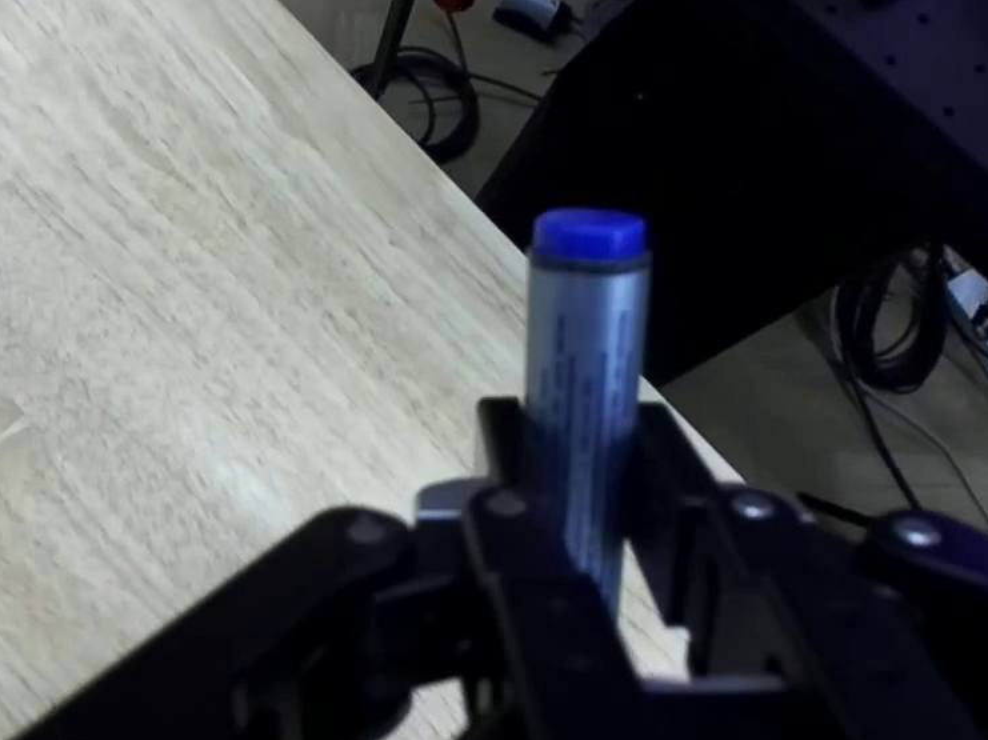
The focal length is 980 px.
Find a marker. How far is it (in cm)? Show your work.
Position in the image: (590, 262)
Endpoints: (524, 407), (636, 413)
Apparent size = √((636 − 524)² + (413 − 407)²) = 112 px
True size ≈ 1.8 cm
Distance = focal length × true size ÷ apparent size = 980 × 1.8 ÷ 112 = 15.8 cm
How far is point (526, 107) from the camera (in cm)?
129.7
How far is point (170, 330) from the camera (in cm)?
36.1
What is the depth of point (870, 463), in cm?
125.9
